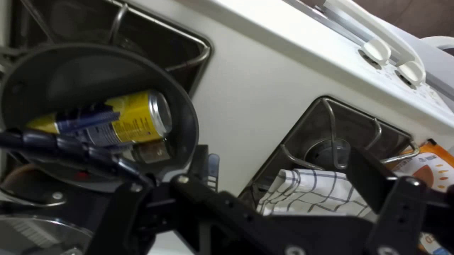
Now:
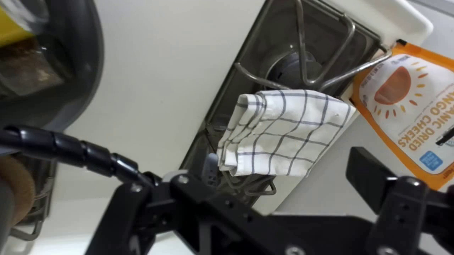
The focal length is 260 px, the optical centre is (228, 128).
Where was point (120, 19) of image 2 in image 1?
[206, 113]
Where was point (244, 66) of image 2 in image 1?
[287, 148]
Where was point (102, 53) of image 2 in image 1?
[194, 143]
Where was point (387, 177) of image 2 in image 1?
on the gripper
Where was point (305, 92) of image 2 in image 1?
[335, 174]
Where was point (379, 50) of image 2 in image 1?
[409, 146]
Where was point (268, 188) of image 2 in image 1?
hidden
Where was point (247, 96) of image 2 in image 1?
[286, 172]
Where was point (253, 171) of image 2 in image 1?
hidden
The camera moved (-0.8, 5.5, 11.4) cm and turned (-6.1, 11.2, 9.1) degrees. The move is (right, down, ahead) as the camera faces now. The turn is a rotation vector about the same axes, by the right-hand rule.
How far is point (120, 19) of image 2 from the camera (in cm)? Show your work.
Same point in image 1: (206, 113)
Lens distortion: small
With the camera's turn undone = (206, 113) rotated by (6.1, -11.2, -9.1) degrees = (148, 92)
Shift in y = 92 - 19 = 73 px
Pixels from centre = 92 - 128 = -36 px
Depth = (focal length * move down - pixels from centre * move ahead) / shift = (260 * 5.5 - (-36) * 11.4) / 73 = (1430 - (-410.4)) / 73 = 1840.4 / 73 = 25.2 cm
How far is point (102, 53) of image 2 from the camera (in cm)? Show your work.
Same point in image 1: (194, 143)
Lens distortion: small
With the camera's turn undone = (194, 143) rotated by (6.1, -11.2, -9.1) degrees = (141, 125)
Shift in y = 125 - 53 = 72 px
Pixels from centre = 125 - 128 = -3 px
Depth = (focal length * move down - pixels from centre * move ahead) / shift = (260 * 5.5 - (-3) * 11.4) / 72 = (1430 - (-34.2)) / 72 = 1464.2 / 72 = 20.3 cm
